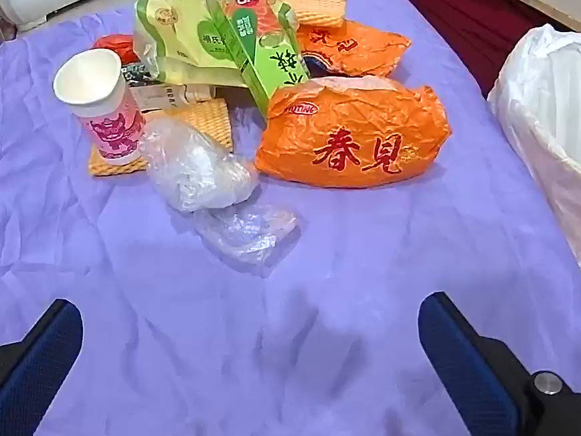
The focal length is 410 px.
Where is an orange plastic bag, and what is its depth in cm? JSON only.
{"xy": [370, 131], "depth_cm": 28.2}
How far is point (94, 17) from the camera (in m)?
0.615
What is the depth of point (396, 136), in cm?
27.9
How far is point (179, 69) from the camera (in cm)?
34.5
